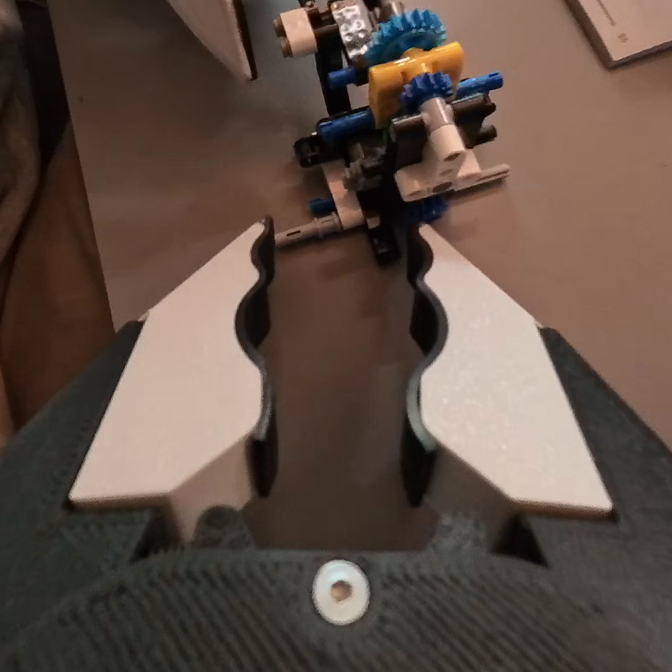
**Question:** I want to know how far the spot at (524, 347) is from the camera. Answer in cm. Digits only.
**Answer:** 9

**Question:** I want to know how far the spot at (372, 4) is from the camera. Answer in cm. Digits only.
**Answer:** 14

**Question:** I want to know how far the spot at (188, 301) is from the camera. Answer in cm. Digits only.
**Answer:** 10

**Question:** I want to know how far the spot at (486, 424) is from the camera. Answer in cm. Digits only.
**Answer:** 8

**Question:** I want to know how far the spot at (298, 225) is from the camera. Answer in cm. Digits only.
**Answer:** 17

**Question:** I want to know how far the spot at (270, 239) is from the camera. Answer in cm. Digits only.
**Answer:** 13

